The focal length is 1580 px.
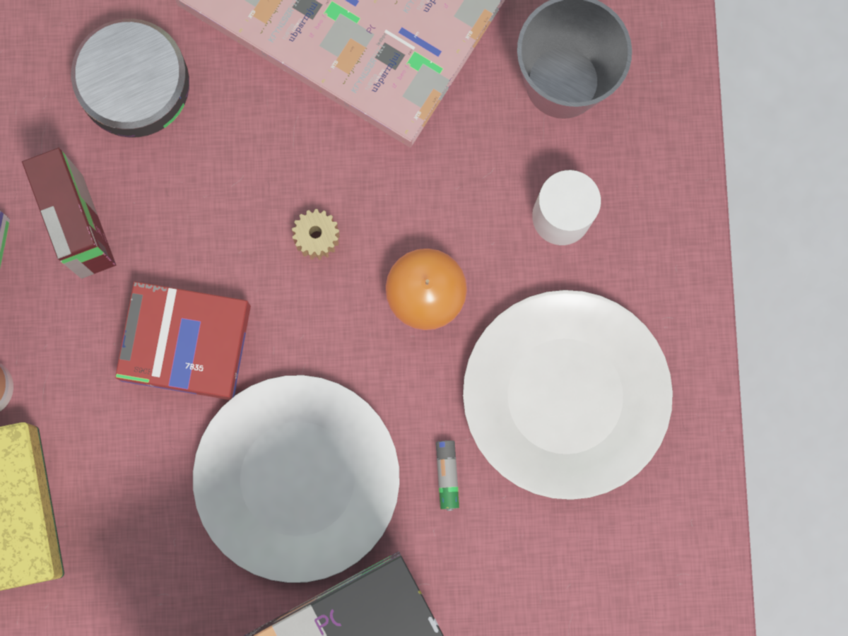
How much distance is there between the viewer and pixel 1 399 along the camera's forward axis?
3.777ft

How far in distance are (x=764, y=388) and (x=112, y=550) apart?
0.893 m

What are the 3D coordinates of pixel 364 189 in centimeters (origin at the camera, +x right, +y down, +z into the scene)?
(-4.5, -9.8, 120.3)

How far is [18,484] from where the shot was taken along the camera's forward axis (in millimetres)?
1127

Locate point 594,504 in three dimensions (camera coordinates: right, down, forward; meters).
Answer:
(0.127, 0.139, 1.173)

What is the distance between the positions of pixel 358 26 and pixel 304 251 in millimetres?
178

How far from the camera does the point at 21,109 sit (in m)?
1.206

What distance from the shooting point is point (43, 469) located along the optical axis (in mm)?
1157

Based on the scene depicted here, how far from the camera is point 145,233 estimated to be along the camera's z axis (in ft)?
3.919

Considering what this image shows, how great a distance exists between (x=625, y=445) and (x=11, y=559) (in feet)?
1.480

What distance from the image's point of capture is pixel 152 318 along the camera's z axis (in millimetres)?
1156

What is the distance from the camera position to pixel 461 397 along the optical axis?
1.182 metres

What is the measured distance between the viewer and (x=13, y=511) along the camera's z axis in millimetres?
1124

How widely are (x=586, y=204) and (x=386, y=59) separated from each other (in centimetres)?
19.2

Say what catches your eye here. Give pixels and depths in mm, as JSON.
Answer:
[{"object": "box", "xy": [68, 213], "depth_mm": 1106}]

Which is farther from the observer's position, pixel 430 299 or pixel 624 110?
pixel 624 110
